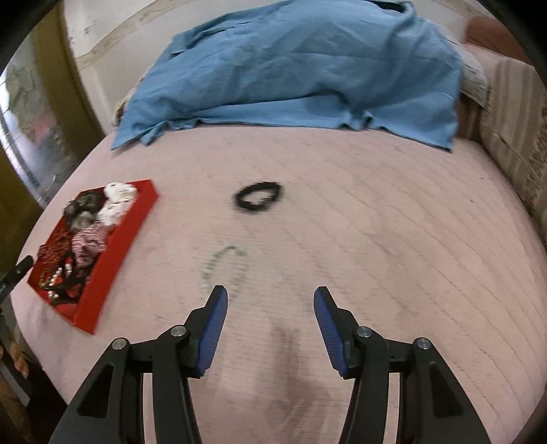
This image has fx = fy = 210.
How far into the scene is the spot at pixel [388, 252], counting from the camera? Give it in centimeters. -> 19.7
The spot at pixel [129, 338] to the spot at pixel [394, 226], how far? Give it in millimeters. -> 319
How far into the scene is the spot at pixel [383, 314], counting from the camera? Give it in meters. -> 0.159
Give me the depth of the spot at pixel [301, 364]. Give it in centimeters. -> 14.5
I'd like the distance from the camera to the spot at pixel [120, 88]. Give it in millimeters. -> 706
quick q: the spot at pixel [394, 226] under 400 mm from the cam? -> Yes
